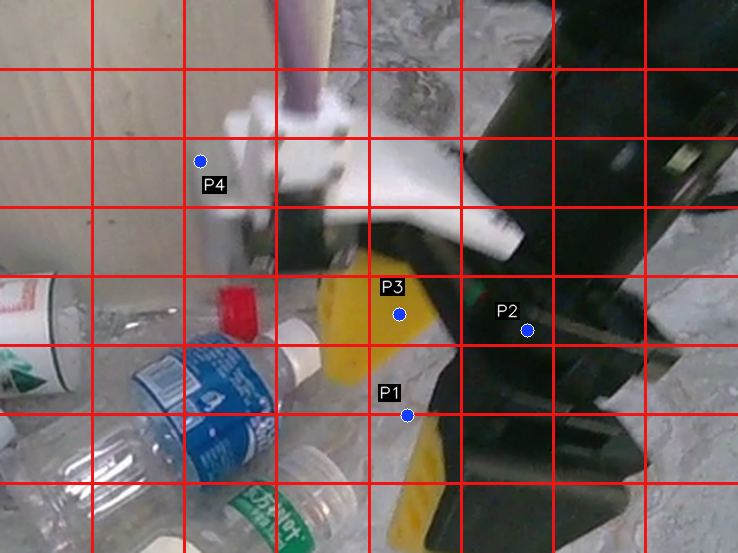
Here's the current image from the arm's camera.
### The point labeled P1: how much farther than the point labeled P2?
Around 230mm.

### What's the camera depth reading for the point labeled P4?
Around 200mm.

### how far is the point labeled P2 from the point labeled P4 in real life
Around 90mm.

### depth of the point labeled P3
Around 296mm.

